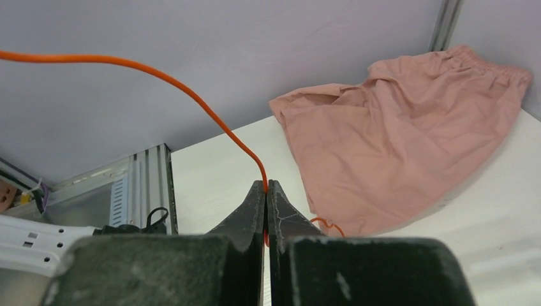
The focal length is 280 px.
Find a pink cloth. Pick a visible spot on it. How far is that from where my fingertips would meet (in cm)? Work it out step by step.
Where the fingertips would meet: at (266, 185), depth ~ 15.0 cm
Pink cloth: at (391, 136), depth ~ 48.7 cm
Ahead = object depth - fingertip depth = 48.7 - 15.0 = 33.7 cm
Right of the fingertips ~ 21.8 cm
Down from the fingertips ~ -4.7 cm
Total distance = sqrt(ahead**2 + right**2 + down**2) = sqrt(33.7**2 + 21.8**2 + (-4.7)**2) = 40.4 cm
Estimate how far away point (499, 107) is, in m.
0.499
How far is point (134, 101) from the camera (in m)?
0.573
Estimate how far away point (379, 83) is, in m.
0.563
